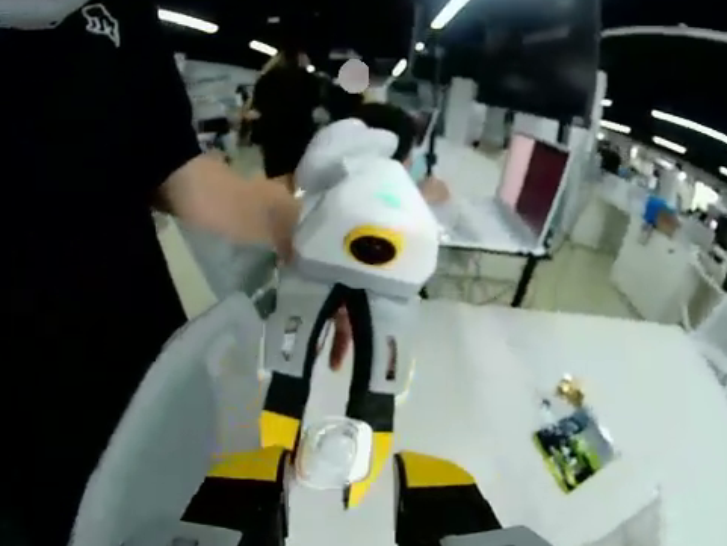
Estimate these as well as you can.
Operator: camera to the sachet at 570,443 distance pls
Measure in centimeters. Tell me briefly.
Robot: Roughly 36.8 centimeters.
Operator: How far off is point 355,179 from whoever took this picture? Measure in centimeters. Answer in a sentence.
Robot: That's 14.4 centimeters.
Operator: How far back from the lens is point 603,226? Measure in centimeters. Answer in a sentence.
Robot: It's 281.9 centimeters away.
Operator: How far is the sachet at 570,443 located from point 330,244? Measure in centimeters. Tell me briefly.
Robot: Roughly 48.4 centimeters.
Operator: Could you estimate how far point 573,493 is from the camera? Measure in centimeters. Tell me briefly.
Robot: 29.6 centimeters, roughly.
Operator: Now find how far point 232,351 is from point 603,226. Measure in centimeters. Answer in a sentence.
Robot: My estimate is 382.9 centimeters.
Operator: Tell me which of point 309,384 and point 232,351 sits nearer to the lens. Answer in a sentence.
Robot: The closer one is point 309,384.
